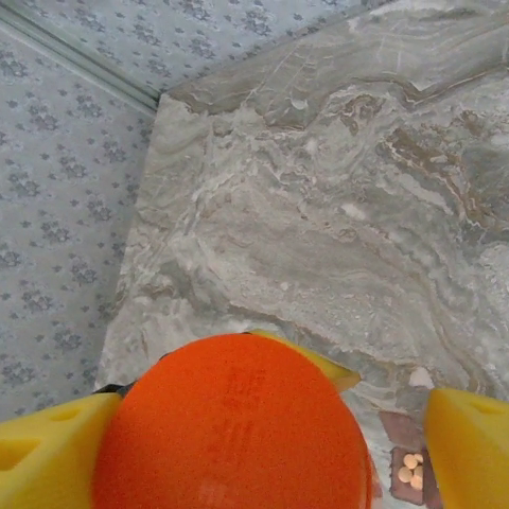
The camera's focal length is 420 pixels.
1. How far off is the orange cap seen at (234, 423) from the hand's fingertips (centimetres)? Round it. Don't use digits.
Two centimetres
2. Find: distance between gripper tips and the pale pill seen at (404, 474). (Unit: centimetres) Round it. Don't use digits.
Twenty-nine centimetres
